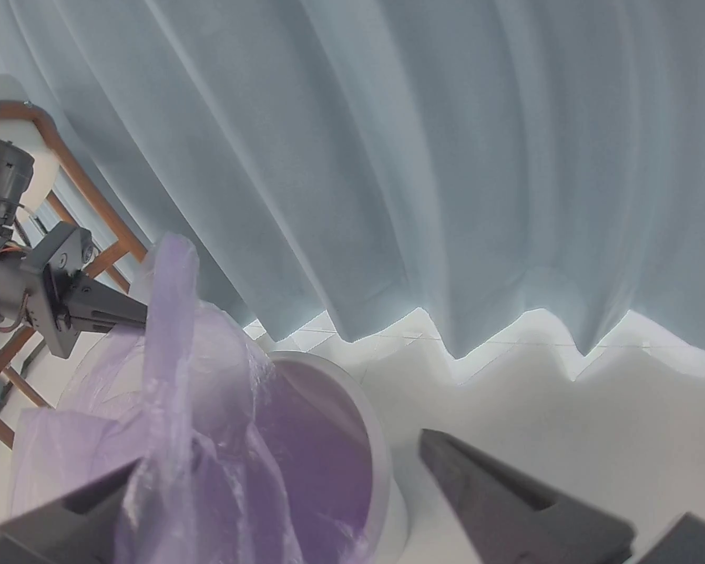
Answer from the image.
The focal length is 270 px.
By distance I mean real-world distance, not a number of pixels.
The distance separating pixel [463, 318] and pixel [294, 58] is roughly 38.8 cm.
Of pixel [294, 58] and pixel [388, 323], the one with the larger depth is pixel [388, 323].
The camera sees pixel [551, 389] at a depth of 33.8 cm.
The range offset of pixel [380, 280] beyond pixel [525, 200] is 14.3 cm.
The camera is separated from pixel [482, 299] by 36.5 cm.
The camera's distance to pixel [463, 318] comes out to 36.8 cm.
